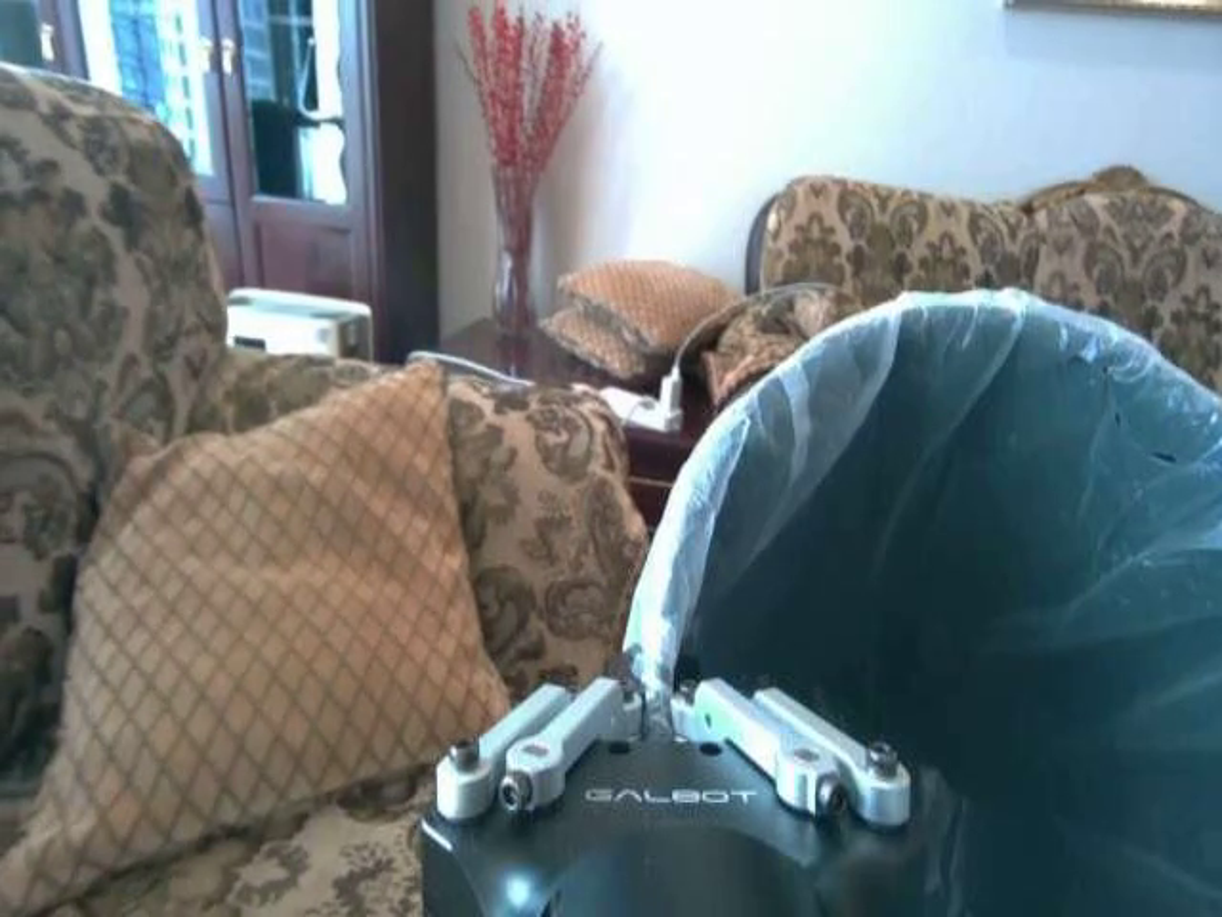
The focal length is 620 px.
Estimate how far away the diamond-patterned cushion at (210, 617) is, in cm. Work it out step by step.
Real size ≈ 37.9 cm
Opposite edges: (149, 455), (283, 809)
Size in pixels = sqrt((283 - 149)^2 + (809 - 455)^2) = 379 px
Distance from the camera = focal length * real size / size in pixels = 620 * 37.9 / 379 = 62.0 cm
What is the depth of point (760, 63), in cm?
195.0
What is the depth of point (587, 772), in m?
0.144
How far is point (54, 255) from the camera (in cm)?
70.2
